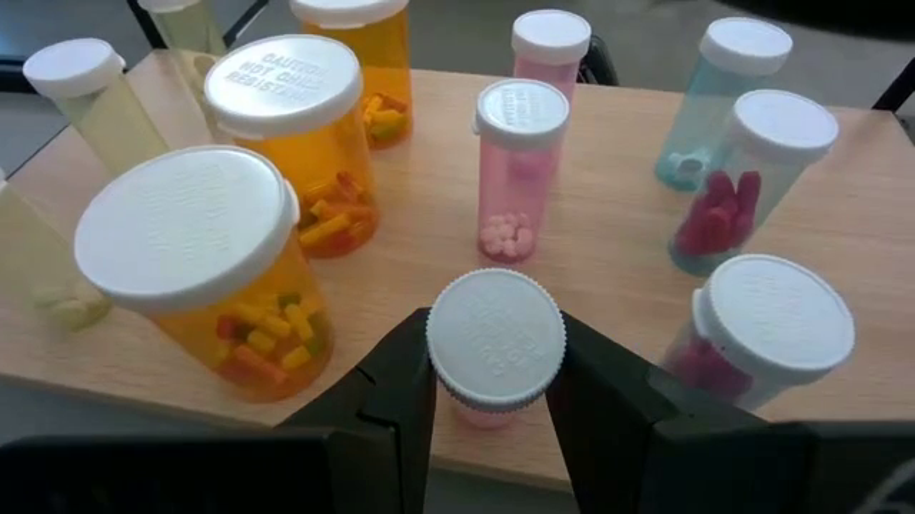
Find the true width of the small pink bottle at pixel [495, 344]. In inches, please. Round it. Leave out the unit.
1

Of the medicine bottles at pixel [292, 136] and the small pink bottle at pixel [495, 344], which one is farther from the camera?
medicine bottles

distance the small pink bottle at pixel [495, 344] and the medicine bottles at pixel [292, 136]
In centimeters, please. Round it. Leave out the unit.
8

